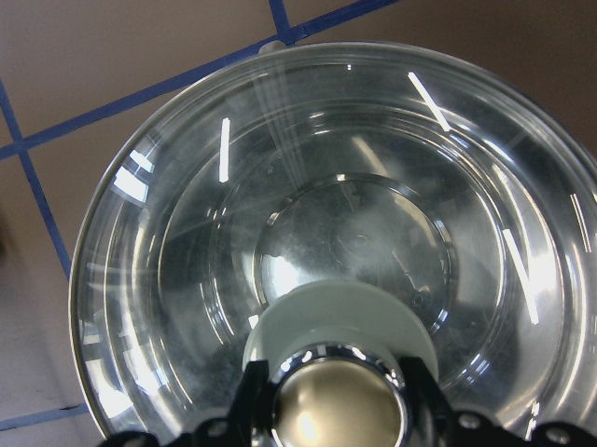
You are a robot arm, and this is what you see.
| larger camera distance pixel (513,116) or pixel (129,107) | pixel (129,107) |
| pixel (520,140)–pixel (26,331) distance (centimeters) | 42.6 |
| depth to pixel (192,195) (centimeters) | 23.4 |
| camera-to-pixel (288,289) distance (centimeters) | 28.8 |
